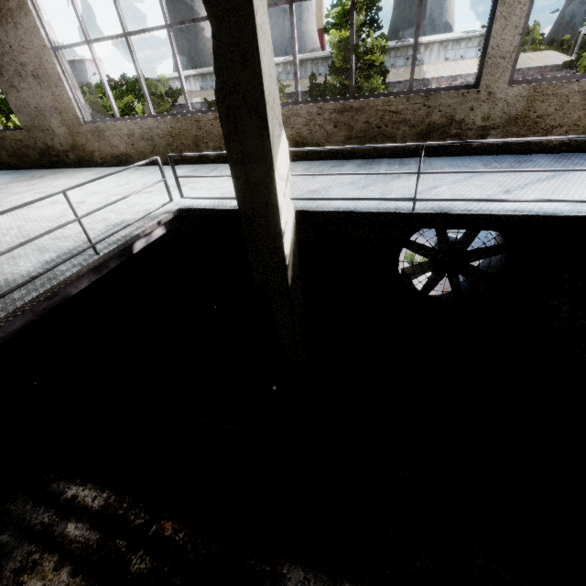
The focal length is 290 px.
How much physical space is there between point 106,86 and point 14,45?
6.76 ft

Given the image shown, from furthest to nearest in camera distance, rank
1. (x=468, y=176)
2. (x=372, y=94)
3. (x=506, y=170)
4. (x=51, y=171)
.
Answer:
(x=51, y=171), (x=372, y=94), (x=468, y=176), (x=506, y=170)

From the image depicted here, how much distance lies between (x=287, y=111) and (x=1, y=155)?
8.21m

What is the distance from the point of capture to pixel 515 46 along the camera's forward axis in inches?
155

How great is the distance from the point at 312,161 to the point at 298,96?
1.07 metres

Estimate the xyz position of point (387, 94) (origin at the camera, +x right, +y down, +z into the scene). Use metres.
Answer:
(1.52, -3.18, 4.70)

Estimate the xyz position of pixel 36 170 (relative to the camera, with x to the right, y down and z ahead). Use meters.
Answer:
(-6.73, -3.20, 7.68)

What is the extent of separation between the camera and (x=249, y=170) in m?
2.85

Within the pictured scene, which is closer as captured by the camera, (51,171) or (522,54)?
(51,171)

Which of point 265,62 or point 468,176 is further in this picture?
point 468,176

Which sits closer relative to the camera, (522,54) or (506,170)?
(506,170)

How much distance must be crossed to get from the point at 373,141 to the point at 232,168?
3279mm

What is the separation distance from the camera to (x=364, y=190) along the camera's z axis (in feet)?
12.8

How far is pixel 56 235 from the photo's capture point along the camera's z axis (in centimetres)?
362

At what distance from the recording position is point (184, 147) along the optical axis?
20.3ft

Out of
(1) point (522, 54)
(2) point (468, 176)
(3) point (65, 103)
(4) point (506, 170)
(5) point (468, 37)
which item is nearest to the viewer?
(4) point (506, 170)

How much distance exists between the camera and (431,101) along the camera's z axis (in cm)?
453

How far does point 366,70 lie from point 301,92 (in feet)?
23.8

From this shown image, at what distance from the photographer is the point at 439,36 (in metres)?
38.2

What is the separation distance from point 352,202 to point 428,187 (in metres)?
1.07

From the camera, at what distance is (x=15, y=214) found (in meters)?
4.54

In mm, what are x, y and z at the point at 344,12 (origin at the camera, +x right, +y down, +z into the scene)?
(2825, -15325, 16000)

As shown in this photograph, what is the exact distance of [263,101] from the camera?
96.8 inches
